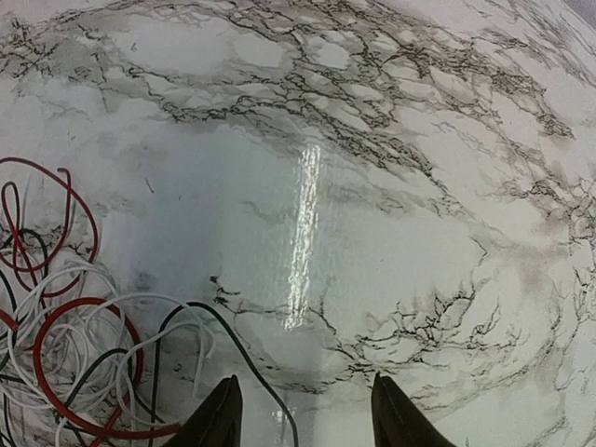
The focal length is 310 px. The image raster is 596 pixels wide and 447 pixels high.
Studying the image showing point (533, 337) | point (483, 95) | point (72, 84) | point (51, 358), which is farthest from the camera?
point (483, 95)

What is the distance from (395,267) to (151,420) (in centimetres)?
14.7

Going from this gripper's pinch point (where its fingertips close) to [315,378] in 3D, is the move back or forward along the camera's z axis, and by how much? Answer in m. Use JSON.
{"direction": "forward", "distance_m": 0.049}

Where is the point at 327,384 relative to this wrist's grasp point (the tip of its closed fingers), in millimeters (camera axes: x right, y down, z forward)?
(11, 23, 49)

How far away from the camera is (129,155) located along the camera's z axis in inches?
5.51

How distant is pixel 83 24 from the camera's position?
0.144m

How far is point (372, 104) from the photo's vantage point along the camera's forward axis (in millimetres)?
172

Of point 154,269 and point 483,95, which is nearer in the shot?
point 154,269

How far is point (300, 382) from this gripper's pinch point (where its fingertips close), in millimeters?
51

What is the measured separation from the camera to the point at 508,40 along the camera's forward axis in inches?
8.74

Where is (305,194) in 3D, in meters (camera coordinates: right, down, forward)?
(0.001, -0.018, 0.155)

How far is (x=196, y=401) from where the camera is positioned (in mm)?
129

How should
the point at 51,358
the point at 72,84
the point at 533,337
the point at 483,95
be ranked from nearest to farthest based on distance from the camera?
the point at 51,358 < the point at 72,84 < the point at 533,337 < the point at 483,95

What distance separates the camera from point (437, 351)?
0.513ft

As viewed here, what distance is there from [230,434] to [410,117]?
0.184 m

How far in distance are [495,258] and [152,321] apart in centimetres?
19.9

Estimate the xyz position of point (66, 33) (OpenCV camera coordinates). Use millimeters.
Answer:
(-159, -131, 141)

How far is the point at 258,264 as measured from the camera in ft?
0.476

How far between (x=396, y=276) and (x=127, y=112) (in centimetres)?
16.8

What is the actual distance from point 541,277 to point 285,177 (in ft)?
0.633

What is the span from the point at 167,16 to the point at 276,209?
14.7 cm

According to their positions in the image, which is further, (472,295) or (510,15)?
(510,15)

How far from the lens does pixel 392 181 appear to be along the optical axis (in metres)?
0.166

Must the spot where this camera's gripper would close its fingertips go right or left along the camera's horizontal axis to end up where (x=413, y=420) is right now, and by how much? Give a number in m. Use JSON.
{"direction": "right", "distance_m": 0.026}

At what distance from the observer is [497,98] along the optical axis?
19.9 cm

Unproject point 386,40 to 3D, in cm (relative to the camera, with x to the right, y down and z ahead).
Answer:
(5.7, -13.0, 18.4)

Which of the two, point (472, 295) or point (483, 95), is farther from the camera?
point (483, 95)
